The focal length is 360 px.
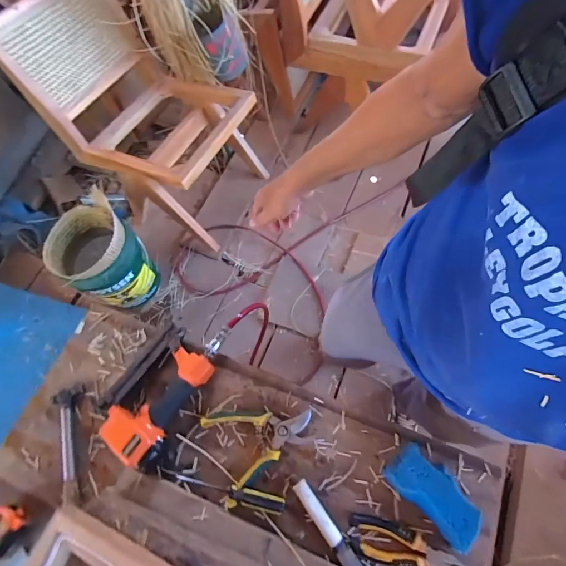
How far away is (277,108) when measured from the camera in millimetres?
1761

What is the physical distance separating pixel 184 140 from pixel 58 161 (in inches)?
34.82

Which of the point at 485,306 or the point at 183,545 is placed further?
the point at 183,545

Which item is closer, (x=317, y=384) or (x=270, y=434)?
(x=270, y=434)

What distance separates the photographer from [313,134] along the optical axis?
6.365ft

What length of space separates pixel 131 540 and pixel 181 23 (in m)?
1.332

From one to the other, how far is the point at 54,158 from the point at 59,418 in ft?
5.666

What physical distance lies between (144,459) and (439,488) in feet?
1.469

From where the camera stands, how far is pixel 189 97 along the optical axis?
57.30 inches

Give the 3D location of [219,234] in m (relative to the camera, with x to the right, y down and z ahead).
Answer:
(-0.284, -0.223, 1.631)

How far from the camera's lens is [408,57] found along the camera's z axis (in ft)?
4.537

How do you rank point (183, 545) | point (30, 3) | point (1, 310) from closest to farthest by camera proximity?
point (183, 545) → point (30, 3) → point (1, 310)

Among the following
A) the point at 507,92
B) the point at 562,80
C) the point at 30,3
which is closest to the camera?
the point at 562,80

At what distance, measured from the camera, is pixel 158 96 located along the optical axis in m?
1.460

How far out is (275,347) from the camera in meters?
1.401

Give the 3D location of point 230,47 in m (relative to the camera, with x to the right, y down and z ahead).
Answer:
(-0.182, -0.818, 1.230)

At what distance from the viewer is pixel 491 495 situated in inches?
21.40

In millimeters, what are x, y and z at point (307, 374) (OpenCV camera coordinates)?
(93, 341, 1358)

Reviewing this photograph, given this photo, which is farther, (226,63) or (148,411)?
(226,63)

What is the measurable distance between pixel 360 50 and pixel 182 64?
69.0 centimetres

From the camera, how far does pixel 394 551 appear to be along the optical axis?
528 mm

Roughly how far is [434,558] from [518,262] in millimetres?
499

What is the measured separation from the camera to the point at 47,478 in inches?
25.51
